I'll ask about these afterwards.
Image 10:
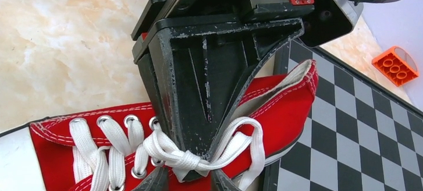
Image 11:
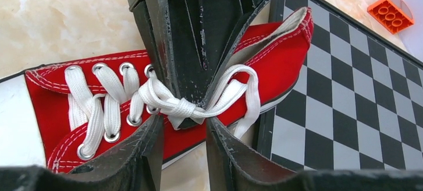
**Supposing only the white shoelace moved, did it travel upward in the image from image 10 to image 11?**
yes

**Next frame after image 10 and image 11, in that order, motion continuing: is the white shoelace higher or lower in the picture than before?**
higher

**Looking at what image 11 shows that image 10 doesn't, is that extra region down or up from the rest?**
down

